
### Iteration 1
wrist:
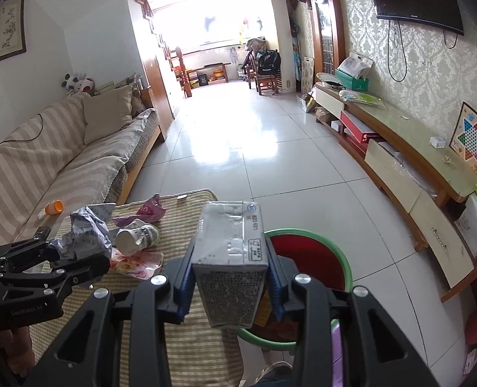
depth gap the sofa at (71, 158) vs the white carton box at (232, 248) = 96.7 centimeters
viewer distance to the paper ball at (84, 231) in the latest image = 12.3 centimeters

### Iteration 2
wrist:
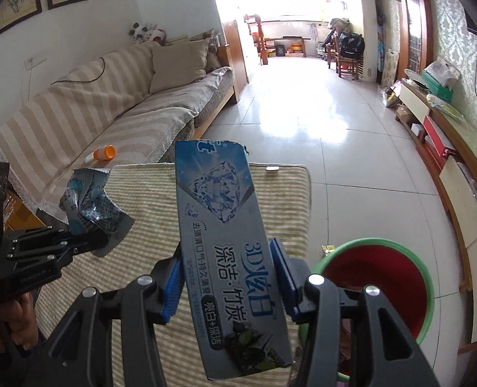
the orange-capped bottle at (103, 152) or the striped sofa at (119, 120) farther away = The striped sofa
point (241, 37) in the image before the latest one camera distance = 323.9 centimeters
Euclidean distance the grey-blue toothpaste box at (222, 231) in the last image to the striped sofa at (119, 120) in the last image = 133.4 centimeters
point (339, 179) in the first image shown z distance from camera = 112.2 centimeters
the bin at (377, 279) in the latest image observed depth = 30.4 centimeters
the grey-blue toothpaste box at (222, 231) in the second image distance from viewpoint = 10.1 centimeters
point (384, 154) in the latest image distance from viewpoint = 101.1 centimeters
